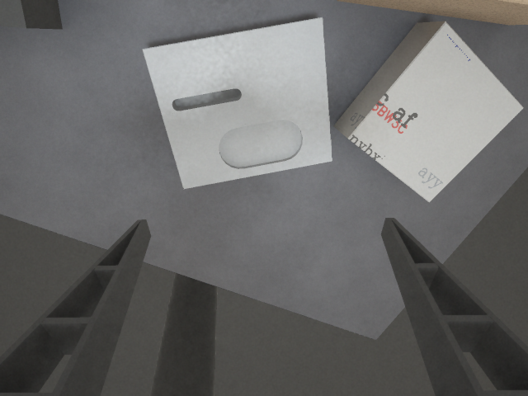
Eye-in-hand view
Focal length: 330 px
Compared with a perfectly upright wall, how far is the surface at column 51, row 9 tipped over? 0°
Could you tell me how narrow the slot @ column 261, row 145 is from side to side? 3 centimetres
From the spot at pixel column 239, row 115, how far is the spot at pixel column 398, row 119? 12 centimetres
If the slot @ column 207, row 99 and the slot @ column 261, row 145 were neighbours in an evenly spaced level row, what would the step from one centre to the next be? 5 centimetres
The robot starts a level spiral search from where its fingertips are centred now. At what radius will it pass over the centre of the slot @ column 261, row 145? 2 centimetres
